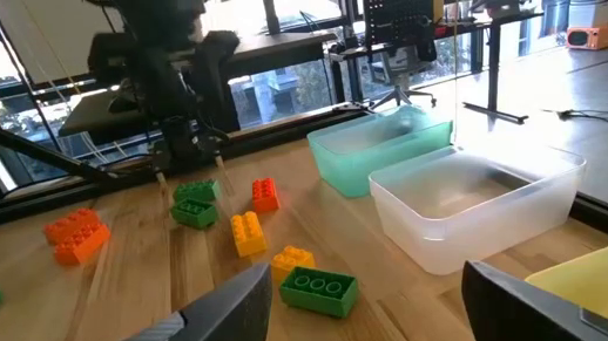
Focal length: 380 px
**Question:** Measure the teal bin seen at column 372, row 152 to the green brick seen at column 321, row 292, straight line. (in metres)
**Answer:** ~0.225 metres

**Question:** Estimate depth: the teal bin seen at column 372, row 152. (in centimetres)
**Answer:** ~49.0 centimetres

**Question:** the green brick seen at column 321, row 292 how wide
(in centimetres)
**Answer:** ~3.5 centimetres

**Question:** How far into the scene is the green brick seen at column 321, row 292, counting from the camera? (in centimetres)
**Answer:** ~32.9 centimetres

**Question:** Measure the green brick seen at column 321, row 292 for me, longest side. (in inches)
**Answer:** ~2.6 inches

